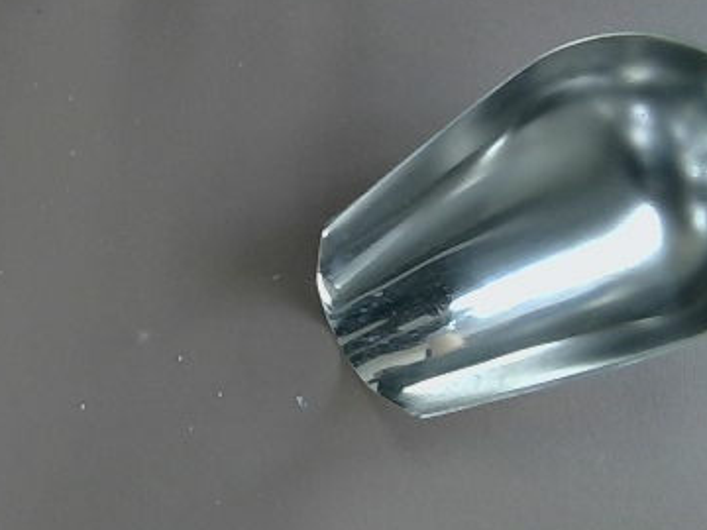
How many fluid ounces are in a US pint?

There are 16 US fluid ounces in a US pint.

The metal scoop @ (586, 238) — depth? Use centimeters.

28.6

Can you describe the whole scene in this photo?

A shiny metal scoop-like object comes in from the right side over a plain grey-brown surface. Its open end points to the left, and bright reflections run along its curved inside. A few tiny pale specks are scattered on the surface.

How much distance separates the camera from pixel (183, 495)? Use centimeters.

30.5

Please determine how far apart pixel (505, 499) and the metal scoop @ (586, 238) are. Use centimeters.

9.0

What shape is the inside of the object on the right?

Curved and hollow, like a trough

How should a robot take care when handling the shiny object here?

Grip it firmly but gently and keep its thin front edge from scraping the surface.

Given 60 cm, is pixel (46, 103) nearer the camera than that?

yes

